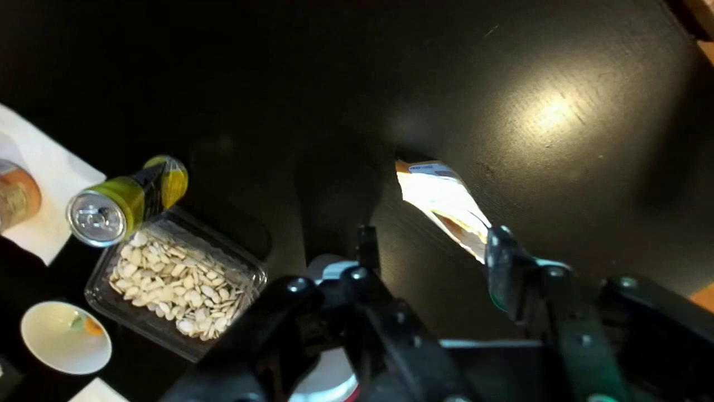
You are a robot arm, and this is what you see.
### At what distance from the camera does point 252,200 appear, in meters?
It's 0.510m away.

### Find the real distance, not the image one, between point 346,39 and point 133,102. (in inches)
Close to 10.2in.

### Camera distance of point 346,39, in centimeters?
I'd estimate 43.4cm.

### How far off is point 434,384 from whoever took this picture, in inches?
I'd say 2.9in.

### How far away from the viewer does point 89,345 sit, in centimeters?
Roughly 57.5cm.

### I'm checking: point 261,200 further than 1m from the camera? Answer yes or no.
no

